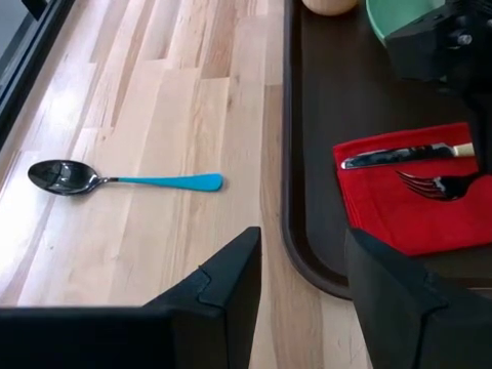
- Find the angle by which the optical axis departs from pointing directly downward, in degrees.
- about 32°
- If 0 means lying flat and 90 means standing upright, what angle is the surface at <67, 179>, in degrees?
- about 23°
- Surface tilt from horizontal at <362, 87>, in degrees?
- about 0°
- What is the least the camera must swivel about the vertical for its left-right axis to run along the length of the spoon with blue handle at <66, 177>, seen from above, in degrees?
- about 2°
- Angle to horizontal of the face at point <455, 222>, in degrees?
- about 3°
